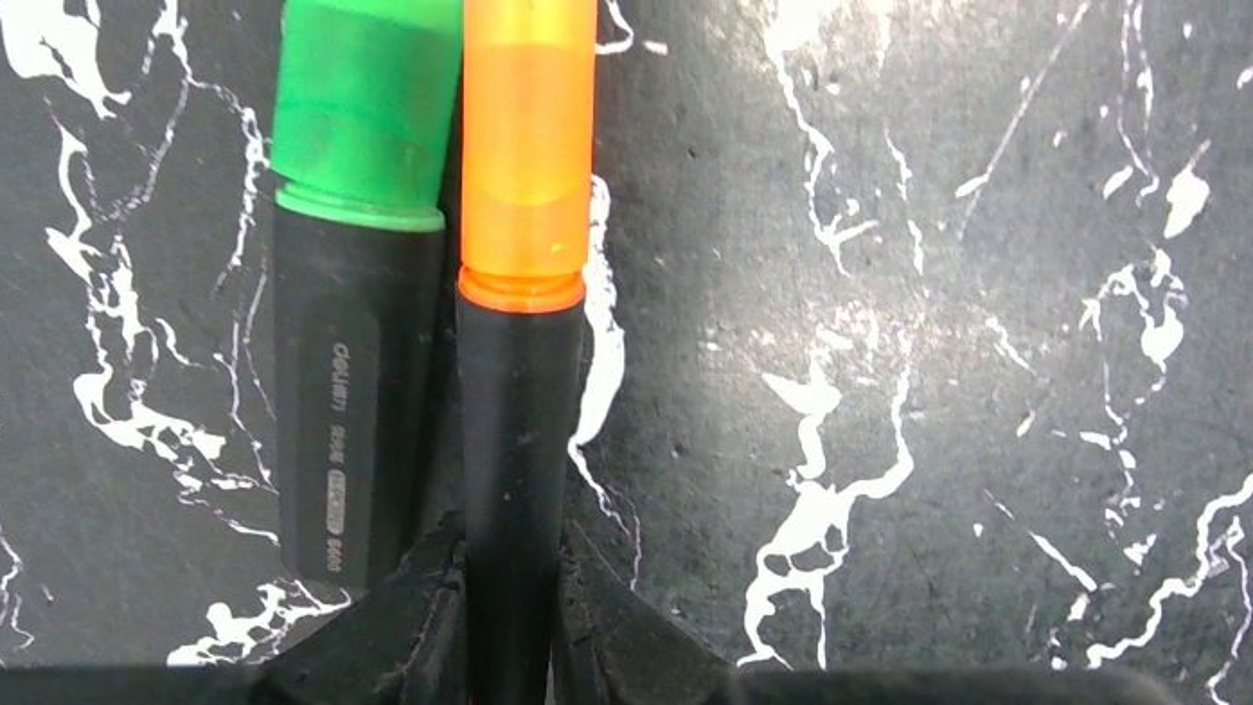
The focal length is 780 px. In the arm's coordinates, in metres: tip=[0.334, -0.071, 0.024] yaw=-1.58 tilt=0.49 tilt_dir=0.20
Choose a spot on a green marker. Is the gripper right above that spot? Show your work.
Green marker: at (371, 54)
Going straight down, the gripper lands at: (510, 531)
Gap right in the image ≈ -0.018 m
Gap up in the image ≈ 0.082 m
Image right, in the arm's axes = (cos(yaw), sin(yaw)) = (cos(-1.58), sin(-1.58)) = (-0.009, -1.000)
Image up, in the arm's axes = (-sin(yaw), cos(yaw)) = (1.000, -0.009)
Move = gap right × image right + gap up × image up = -0.018 × (-0.009, -1.000) + 0.082 × (1.000, -0.009) = (0.082, 0.017) m
Goal = tip + move = (0.334, -0.071) + (0.082, 0.017) = (0.416, -0.054) m
Distance to move = √(0.082² + 0.017²) = 0.084 m
Lined up (within 0.02 m)? 0.084 ≥ 0.02, so no
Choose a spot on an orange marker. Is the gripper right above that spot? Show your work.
Orange marker: at (529, 36)
Going straight down, the gripper lands at: (510, 531)
Gap right in the image ≈ 0.006 m
Gap up in the image ≈ 0.082 m
Image right, in the arm's axes = (cos(yaw), sin(yaw)) = (cos(-1.58), sin(-1.58)) = (-0.009, -1.000)
Image up, in the arm's axes = (-sin(yaw), cos(yaw)) = (1.000, -0.009)
Move = gap right × image right + gap up × image up = 0.006 × (-0.009, -1.000) + 0.082 × (1.000, -0.009) = (0.082, -0.007) m
Goal = tip + move = (0.334, -0.071) + (0.082, -0.007) = (0.416, -0.078) m
Distance to move = √(0.082² + (-0.007)²) = 0.082 m
Lined up (within 0.02 m)? 0.082 ≥ 0.02, so no
